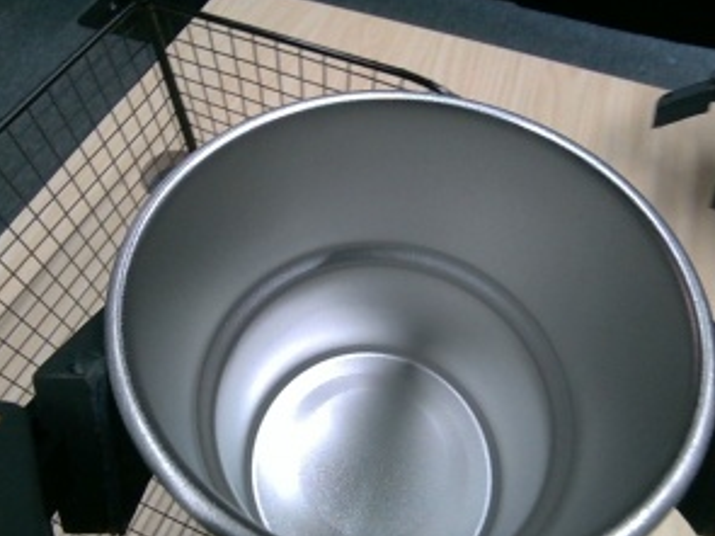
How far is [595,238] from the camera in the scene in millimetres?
79

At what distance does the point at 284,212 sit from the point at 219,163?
1.7cm

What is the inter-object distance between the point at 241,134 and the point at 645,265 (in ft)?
0.191

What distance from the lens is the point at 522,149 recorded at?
0.082 metres

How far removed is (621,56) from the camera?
1599 mm

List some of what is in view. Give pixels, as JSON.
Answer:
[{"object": "cup", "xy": [408, 338]}]

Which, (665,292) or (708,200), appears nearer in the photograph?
(665,292)

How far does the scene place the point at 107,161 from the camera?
42.2 cm

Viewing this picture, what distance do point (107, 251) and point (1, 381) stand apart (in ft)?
0.357

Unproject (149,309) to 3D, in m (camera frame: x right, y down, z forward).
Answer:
(-0.027, 0.005, 0.067)

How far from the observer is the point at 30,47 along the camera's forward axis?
161.2 cm

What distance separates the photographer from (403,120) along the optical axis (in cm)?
8.3

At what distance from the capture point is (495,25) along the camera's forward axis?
5.474 feet

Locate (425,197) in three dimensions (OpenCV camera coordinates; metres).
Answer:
(0.012, -0.012, 0.094)

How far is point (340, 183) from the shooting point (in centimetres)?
9.0

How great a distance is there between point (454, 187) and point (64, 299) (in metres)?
0.339

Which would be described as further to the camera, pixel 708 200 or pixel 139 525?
pixel 708 200

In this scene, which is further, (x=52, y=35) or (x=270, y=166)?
(x=52, y=35)
